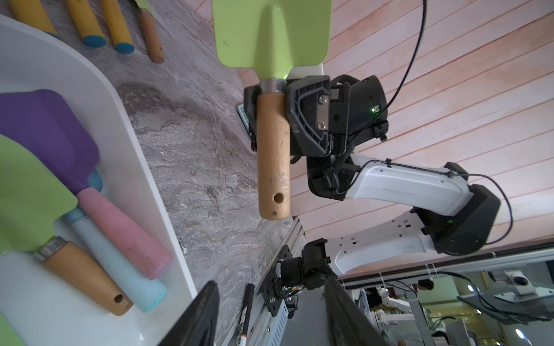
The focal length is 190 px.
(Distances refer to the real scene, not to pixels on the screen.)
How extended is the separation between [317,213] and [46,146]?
0.734 m

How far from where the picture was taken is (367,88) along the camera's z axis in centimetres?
23.5

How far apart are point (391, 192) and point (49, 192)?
40.1 centimetres

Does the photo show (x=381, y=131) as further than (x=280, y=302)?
No

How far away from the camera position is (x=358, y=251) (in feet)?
1.327

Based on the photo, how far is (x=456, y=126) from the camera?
58.5cm

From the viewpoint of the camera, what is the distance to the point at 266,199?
13.1cm

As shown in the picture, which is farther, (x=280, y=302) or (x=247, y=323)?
(x=280, y=302)

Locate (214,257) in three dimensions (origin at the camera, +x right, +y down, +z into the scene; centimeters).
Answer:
(-9.9, 13.1, 33.5)

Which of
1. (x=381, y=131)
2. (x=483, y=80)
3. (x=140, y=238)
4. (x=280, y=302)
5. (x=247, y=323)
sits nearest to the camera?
(x=140, y=238)

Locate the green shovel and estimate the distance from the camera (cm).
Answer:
(274,156), 12.5 cm

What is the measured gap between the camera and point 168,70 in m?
0.384

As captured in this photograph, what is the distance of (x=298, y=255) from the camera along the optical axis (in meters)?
0.661

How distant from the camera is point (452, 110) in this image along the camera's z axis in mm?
583

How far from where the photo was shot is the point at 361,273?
74.5 cm

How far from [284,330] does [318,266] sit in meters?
0.163

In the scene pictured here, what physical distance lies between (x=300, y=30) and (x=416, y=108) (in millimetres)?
668

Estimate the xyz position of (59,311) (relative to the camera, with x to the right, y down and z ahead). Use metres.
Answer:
(-0.176, 0.104, 0.159)
